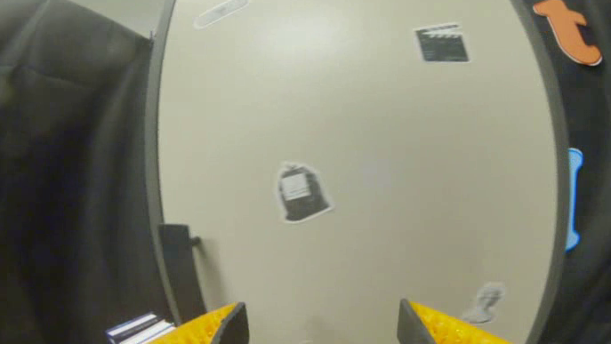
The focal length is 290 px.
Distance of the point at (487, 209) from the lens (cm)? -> About 22.3 cm.
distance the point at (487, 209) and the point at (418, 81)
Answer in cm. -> About 15.0 cm.
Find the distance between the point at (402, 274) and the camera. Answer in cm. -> About 24.5 cm.
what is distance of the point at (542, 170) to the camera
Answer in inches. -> About 8.1 in.
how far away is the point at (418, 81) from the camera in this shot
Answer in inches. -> About 9.7 in.
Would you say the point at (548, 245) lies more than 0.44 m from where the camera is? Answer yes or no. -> No.
